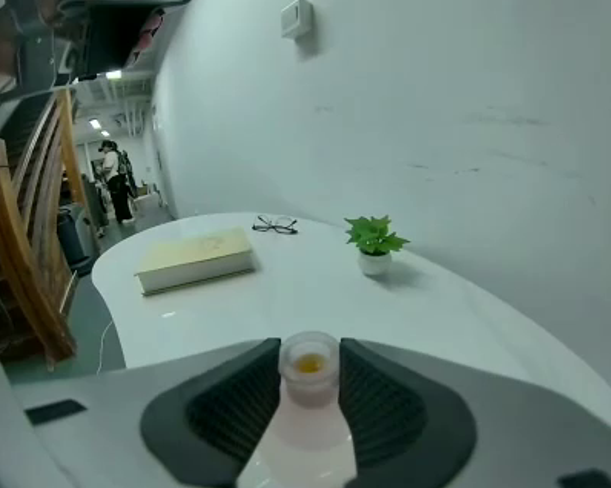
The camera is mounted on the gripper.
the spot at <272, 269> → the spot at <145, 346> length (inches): 9.9
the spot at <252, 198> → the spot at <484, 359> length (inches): 38.5
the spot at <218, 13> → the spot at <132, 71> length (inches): 116.0
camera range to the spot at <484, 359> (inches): 8.2
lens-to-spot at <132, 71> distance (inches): 93.4
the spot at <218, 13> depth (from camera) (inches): 31.2
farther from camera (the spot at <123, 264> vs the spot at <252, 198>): spot at <252, 198>
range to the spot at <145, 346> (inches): 10.5
